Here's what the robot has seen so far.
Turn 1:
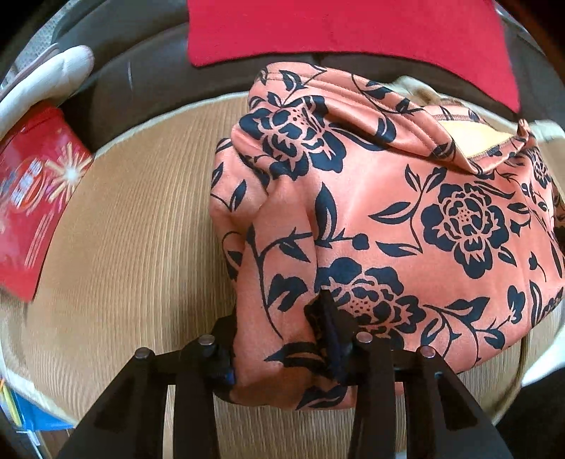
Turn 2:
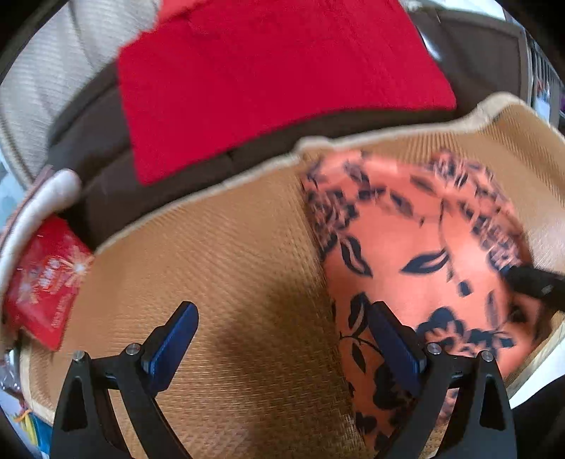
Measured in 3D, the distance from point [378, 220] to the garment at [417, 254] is 40 mm.
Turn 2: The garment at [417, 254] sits 121 mm from the camera.
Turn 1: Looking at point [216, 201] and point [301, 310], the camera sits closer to point [301, 310].
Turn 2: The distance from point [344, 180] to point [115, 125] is 570 mm.
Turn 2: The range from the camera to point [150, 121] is 367 mm.
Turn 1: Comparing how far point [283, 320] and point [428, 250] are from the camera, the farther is point [428, 250].
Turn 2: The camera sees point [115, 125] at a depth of 371 mm.
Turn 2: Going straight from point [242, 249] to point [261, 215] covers 66 mm.
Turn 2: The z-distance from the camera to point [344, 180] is 189 mm.
